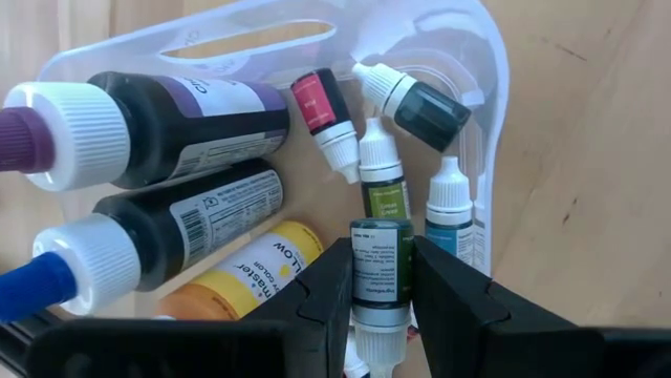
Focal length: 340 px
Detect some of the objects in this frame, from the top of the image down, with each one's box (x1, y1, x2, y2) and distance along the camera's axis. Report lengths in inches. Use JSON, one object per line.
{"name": "clear plastic bin", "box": [39, 0, 510, 317], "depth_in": 5.3}
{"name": "black bottle", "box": [88, 72, 290, 189], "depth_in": 3.9}
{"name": "black bottle", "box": [3, 160, 283, 315], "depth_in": 4.1}
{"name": "yellow paint bottle", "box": [158, 220, 323, 320], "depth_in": 5.1}

